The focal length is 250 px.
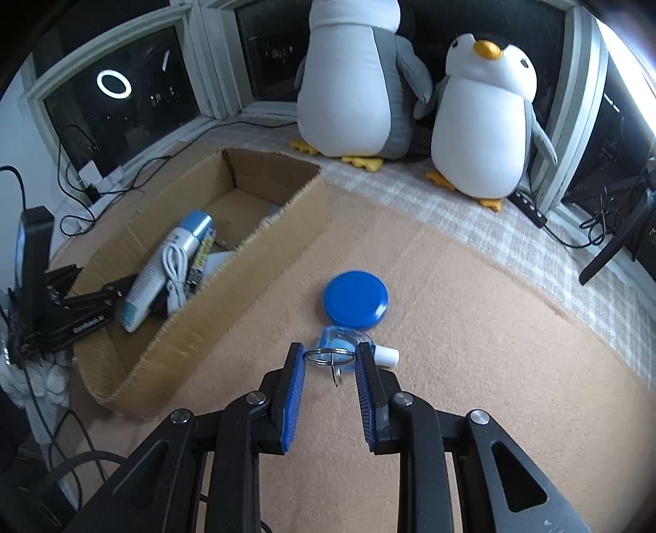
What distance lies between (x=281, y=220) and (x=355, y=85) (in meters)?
0.20

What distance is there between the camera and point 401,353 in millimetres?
177

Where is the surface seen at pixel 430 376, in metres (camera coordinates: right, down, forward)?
(0.073, 0.066, 0.164)

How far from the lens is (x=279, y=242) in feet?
0.62

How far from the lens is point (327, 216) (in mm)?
261

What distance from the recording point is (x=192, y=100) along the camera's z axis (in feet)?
1.52

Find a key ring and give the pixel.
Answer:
[330, 356]

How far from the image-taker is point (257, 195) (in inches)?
11.16

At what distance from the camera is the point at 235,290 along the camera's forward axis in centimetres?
17.2

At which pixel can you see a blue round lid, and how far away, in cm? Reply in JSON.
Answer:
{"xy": [355, 300], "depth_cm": 19.0}

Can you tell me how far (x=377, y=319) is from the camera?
0.18 metres

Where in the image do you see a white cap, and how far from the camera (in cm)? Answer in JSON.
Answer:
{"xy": [387, 356], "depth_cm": 16.7}

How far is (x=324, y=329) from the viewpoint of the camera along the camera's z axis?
0.19 metres

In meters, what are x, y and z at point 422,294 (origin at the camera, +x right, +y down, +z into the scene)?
(0.078, 0.008, 0.202)

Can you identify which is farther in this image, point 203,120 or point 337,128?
point 203,120

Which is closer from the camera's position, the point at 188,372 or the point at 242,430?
the point at 242,430

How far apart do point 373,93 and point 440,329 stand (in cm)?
26.6

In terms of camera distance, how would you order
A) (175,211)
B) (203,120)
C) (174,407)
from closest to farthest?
(174,407), (175,211), (203,120)

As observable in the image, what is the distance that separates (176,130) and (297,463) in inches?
28.36

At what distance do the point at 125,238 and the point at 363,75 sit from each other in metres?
0.32
